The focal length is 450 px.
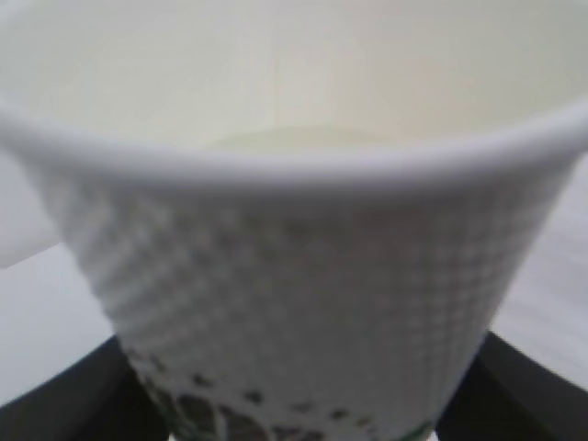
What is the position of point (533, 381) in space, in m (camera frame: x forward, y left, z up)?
(0.072, -0.038, -0.028)

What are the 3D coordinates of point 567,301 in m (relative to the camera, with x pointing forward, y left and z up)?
(0.333, -0.200, -0.070)

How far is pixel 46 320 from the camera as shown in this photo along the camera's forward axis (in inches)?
12.89

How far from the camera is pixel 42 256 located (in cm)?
39.0

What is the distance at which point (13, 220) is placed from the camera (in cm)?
38.5

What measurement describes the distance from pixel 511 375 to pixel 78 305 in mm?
334

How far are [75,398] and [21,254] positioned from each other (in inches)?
15.40

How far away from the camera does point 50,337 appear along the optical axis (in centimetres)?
31.4

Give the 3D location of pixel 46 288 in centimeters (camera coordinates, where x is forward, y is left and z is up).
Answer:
(35.6, 19.4, -6.4)

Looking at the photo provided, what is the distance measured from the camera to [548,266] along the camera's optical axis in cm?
36.6

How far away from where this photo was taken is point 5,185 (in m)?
0.368

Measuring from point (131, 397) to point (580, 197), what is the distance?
490 millimetres

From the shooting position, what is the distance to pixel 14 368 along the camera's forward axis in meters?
0.292

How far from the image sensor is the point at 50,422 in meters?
0.064

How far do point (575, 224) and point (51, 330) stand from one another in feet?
1.451

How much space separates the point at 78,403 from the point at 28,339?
0.294 m

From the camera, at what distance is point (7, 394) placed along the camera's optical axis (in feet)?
0.906

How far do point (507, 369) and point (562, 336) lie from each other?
10.96 inches
